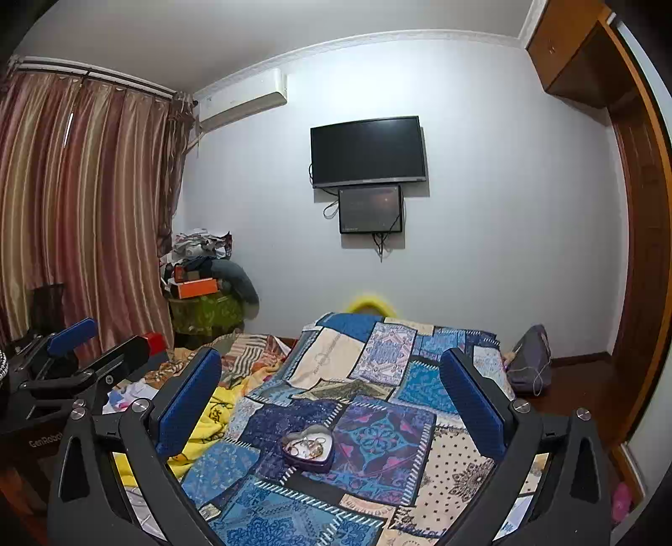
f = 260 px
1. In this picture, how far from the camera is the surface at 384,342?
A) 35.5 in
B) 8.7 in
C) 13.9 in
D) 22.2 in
A
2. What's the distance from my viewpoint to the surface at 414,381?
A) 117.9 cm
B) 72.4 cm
B
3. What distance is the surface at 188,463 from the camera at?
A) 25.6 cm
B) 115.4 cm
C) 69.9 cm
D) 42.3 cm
D
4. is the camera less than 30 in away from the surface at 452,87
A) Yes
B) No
B
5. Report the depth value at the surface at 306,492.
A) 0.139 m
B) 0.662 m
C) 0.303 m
C
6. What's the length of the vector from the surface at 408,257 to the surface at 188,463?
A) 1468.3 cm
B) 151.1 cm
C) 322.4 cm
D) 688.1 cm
B
